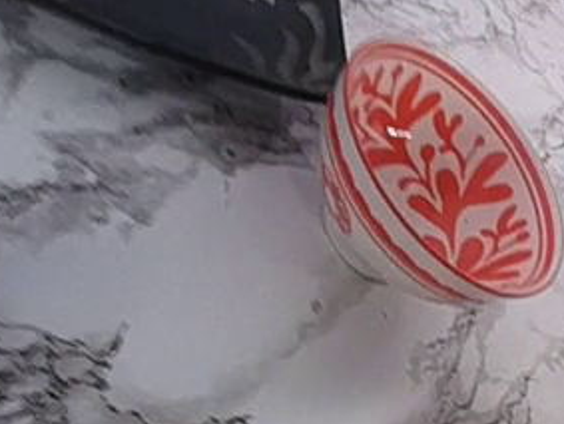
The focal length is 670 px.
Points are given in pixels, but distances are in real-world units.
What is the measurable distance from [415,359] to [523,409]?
6.7cm

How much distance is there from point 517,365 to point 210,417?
0.164m

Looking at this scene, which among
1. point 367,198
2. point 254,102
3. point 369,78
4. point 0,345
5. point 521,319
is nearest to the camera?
point 0,345

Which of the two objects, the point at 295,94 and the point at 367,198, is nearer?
the point at 367,198

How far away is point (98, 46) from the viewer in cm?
25.2

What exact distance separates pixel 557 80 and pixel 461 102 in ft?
0.909

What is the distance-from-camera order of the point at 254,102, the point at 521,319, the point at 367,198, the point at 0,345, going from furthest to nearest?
the point at 521,319 → the point at 254,102 → the point at 367,198 → the point at 0,345

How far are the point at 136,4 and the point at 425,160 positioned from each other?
142mm

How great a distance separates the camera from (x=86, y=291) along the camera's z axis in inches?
7.83

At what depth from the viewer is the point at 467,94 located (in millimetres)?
285

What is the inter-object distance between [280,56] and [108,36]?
0.248 feet

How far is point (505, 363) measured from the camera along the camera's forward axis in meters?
0.294

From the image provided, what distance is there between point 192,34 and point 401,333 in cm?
14.9

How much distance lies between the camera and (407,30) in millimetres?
404

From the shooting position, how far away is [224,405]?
0.206 m

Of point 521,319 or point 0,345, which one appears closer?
point 0,345

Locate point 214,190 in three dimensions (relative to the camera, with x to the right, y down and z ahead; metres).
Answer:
(-0.025, -0.008, 0.249)

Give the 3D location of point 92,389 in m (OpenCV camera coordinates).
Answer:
(-0.055, 0.051, 0.185)

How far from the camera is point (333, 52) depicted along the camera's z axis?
0.297 metres

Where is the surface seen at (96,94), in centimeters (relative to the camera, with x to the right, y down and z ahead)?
(-6.8, -4.3, 23.9)

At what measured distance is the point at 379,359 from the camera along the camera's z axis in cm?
25.3

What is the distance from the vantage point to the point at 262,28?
297mm
